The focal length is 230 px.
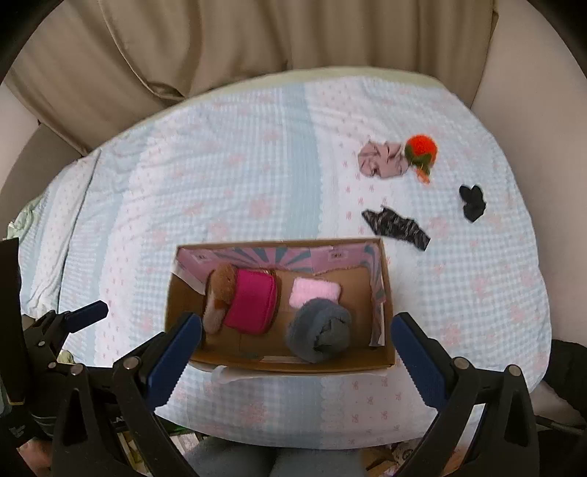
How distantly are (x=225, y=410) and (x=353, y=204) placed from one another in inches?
17.38

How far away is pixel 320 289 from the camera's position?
0.339 m

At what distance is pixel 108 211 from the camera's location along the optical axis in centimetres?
53.5

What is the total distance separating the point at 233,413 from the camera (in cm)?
29.7

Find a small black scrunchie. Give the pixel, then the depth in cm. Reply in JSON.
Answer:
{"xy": [472, 202], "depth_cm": 33.9}

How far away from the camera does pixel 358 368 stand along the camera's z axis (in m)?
0.226

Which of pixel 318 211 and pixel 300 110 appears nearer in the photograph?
pixel 318 211

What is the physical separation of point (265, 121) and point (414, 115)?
1.339 ft

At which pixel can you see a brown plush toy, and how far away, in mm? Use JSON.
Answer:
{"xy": [222, 283], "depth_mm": 349}

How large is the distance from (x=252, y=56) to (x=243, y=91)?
17.9 cm

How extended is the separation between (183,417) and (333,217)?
48.0 centimetres

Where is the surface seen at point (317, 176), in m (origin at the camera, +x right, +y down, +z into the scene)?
(0.047, -0.148, 0.444)

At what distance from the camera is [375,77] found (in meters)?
0.549

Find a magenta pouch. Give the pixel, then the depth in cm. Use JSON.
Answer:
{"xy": [252, 301], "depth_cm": 34.1}

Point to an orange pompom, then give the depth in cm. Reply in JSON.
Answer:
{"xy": [422, 149], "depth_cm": 37.7}

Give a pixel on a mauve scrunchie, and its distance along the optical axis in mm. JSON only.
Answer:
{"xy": [383, 160], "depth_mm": 399}

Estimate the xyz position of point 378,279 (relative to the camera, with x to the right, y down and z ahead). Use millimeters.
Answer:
(116, 43, 295)

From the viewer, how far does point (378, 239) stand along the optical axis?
288mm

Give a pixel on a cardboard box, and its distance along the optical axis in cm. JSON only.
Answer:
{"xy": [294, 361], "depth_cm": 26.8}

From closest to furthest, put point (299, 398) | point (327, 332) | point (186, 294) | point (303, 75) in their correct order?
point (327, 332), point (299, 398), point (186, 294), point (303, 75)

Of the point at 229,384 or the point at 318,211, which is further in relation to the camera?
the point at 318,211

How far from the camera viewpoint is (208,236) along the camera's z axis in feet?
1.417

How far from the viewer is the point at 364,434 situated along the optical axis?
0.255m
